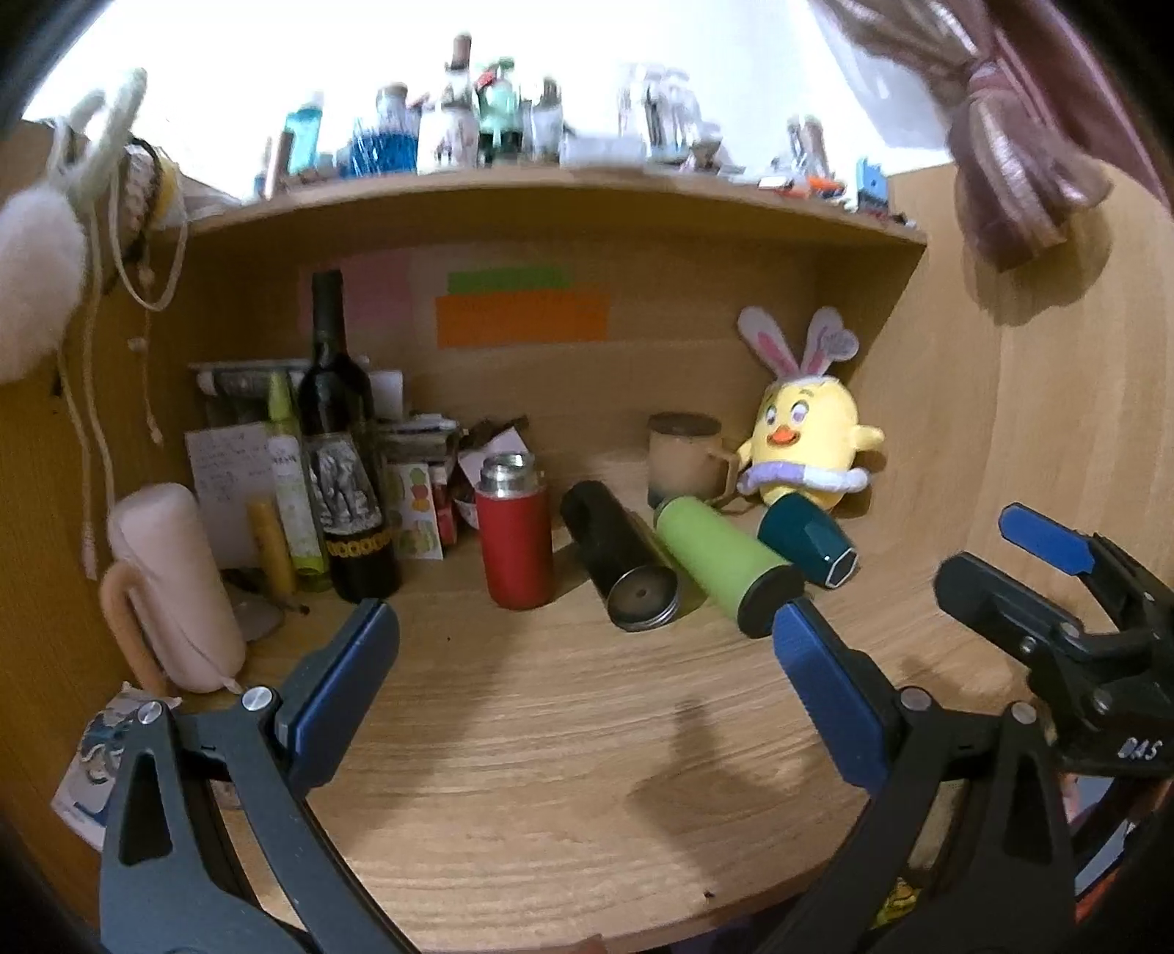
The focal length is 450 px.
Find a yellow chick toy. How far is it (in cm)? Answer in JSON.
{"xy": [805, 442], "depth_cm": 48.7}
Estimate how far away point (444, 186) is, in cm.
26.4
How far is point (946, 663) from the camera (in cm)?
25.5
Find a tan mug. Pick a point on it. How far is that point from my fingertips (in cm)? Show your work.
Where the fingertips would meet: at (586, 593), depth ≈ 13.1 cm
Tan mug: at (690, 461), depth ≈ 51.4 cm
Ahead = object depth - fingertip depth = 51.4 - 13.1 = 38.3 cm
Right of the fingertips ≈ 12.0 cm
Down from the fingertips ≈ -5.1 cm
Distance = sqrt(ahead^2 + right^2 + down^2) = sqrt(38.3^2 + 12.0^2 + (-5.1)^2) = 40.5 cm
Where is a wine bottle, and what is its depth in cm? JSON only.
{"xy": [336, 409], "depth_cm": 32.2}
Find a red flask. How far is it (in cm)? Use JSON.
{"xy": [511, 488], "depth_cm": 34.8}
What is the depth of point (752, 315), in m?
0.548
